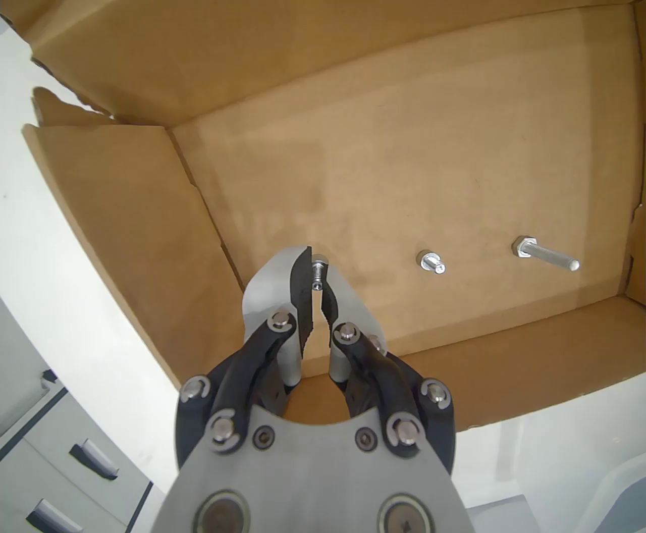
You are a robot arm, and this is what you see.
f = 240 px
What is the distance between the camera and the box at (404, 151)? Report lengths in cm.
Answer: 14.0 centimetres
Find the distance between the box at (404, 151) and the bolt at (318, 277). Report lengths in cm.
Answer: 9.0 centimetres
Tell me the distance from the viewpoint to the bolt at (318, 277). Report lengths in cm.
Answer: 13.4 centimetres
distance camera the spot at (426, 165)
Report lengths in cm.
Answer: 14.3 centimetres
